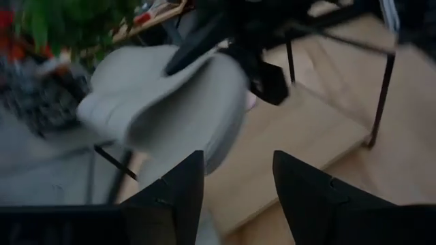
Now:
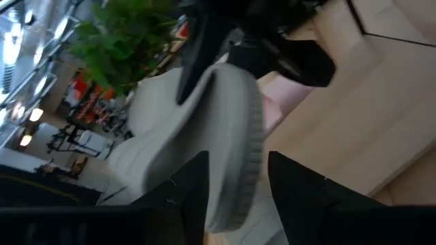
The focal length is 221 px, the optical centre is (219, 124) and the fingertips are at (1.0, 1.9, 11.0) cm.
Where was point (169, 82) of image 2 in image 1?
[153, 55]
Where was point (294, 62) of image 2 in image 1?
[261, 79]
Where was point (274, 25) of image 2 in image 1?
[260, 44]
